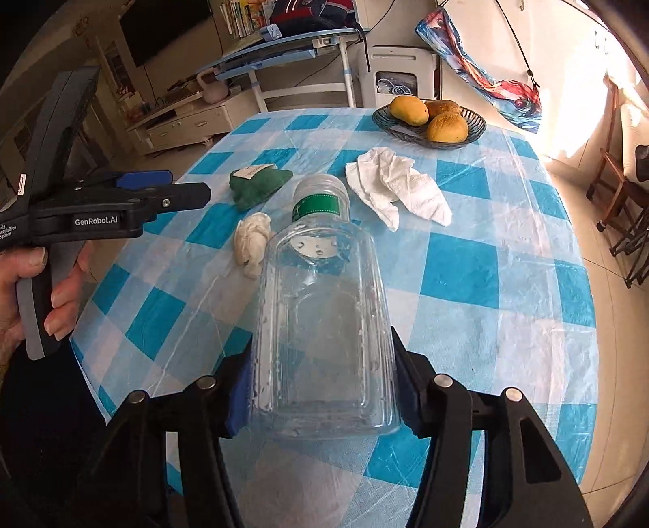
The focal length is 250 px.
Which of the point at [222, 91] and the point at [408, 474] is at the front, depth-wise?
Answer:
the point at [408, 474]
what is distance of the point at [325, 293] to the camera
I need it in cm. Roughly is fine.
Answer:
approx. 11 cm
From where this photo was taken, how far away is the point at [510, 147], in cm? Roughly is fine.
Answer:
approx. 23 cm
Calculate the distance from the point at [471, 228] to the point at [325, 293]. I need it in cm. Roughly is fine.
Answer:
approx. 14 cm
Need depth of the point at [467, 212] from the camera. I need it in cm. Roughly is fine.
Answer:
approx. 18 cm
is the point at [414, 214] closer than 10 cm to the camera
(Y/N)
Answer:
N
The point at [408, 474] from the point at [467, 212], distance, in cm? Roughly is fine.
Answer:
approx. 19 cm
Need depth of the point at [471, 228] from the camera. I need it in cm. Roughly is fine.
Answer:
approx. 17 cm
